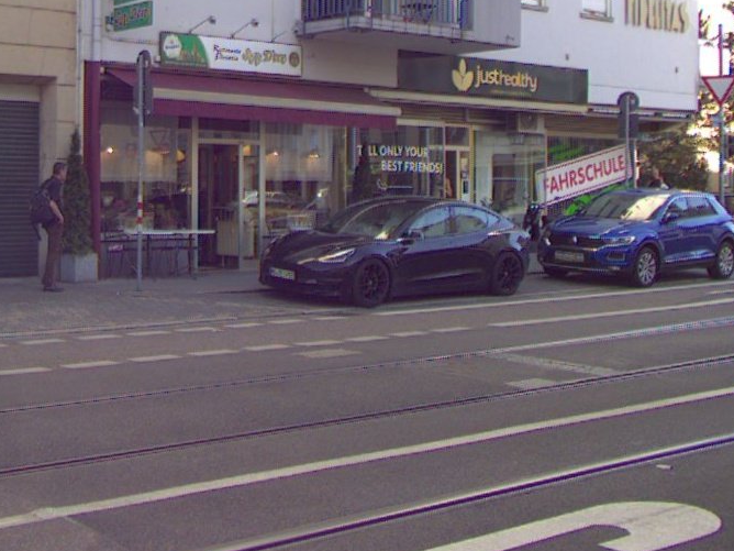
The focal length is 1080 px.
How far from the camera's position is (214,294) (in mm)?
14449

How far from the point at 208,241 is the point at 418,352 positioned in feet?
35.4

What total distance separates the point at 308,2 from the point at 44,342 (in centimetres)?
1216

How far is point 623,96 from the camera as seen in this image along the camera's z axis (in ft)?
75.6

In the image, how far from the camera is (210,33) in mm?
17660

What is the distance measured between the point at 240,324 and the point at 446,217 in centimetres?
539

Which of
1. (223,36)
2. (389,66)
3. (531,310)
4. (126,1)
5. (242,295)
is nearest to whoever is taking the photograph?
(531,310)

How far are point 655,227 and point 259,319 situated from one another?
9461 millimetres

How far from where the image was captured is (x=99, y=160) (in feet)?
56.7

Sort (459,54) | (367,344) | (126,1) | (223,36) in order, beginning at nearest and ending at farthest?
(367,344) → (126,1) → (223,36) → (459,54)

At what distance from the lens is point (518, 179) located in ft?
84.6

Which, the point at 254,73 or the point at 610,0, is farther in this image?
the point at 610,0

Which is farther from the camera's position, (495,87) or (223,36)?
(495,87)

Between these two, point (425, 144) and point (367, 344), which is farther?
point (425, 144)

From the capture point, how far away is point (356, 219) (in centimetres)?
1632

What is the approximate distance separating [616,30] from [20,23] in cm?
1535

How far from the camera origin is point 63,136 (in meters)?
15.8

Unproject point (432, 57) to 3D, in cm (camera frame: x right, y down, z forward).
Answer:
(123, -411, 2176)

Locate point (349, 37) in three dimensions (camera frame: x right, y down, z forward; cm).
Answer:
(-32, -419, 2004)

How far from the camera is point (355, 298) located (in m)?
15.1

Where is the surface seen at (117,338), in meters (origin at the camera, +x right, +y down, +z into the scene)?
(-2.45, 0.61, 10.56)

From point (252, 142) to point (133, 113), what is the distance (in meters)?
4.91

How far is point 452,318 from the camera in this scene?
12658mm
